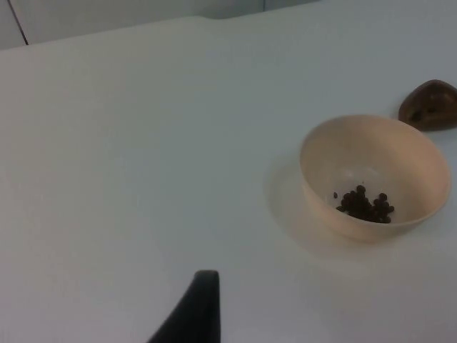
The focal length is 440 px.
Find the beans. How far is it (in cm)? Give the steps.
Pixel: (364, 204)
Edge pixels: (343, 196), (390, 213)
Span in pixels = √((390 − 343)² + (213 − 196)²) = 50 px
Physical span ≈ 5.1 cm
Distance from the camera = focal length × physical span ÷ span in pixels = 440 × 5.1 ÷ 50 = 44.9 cm
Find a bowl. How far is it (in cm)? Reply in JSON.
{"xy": [400, 154], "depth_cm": 47.3}
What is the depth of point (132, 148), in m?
0.532
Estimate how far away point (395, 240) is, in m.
0.449
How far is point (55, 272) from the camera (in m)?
0.426
